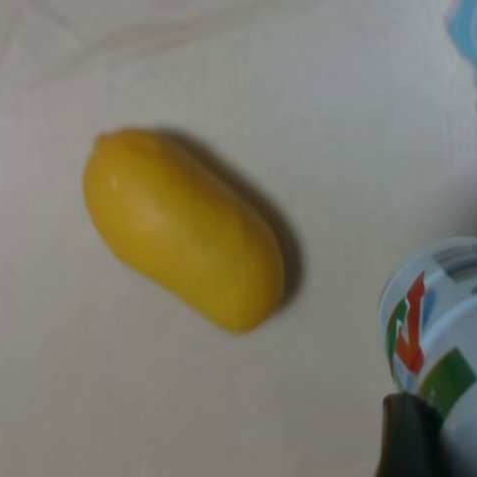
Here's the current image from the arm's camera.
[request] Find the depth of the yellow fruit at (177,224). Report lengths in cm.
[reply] Roughly 27.7 cm
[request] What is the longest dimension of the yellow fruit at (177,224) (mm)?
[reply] Roughly 113 mm
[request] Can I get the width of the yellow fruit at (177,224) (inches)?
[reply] Roughly 2.3 in
